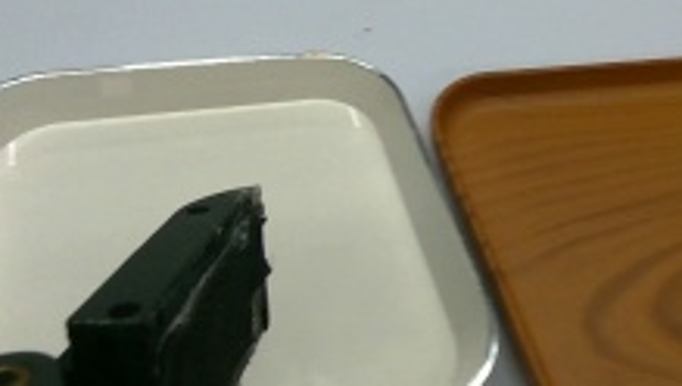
Find the real distance, not the image one, between pixel (x=169, y=82) and pixel (x=135, y=185). (Unit: meters) Round it. -> 0.05 m
Compute the depth of the dish located at (x=337, y=266) in camera coordinates. (Unit: meters) Round it. Write "missing" for anything that's not in the picture. -> 0.22 m
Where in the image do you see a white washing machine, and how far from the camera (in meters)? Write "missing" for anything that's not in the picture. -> missing
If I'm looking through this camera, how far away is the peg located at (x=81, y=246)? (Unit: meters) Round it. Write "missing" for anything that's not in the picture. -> missing
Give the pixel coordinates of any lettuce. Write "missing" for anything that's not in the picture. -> missing
